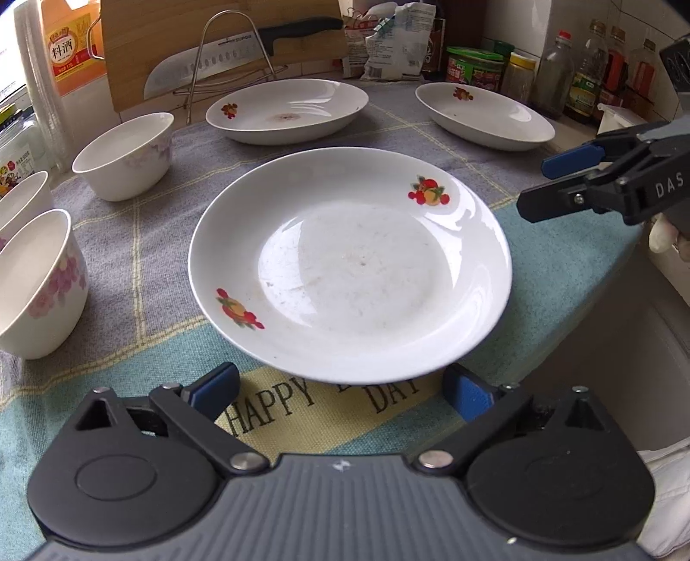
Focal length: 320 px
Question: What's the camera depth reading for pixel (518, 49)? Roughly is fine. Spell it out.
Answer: Sixteen inches

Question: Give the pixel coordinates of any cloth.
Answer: (142, 258)

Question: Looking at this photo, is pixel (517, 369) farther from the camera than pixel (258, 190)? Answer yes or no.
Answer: No

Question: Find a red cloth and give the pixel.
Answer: No red cloth in view

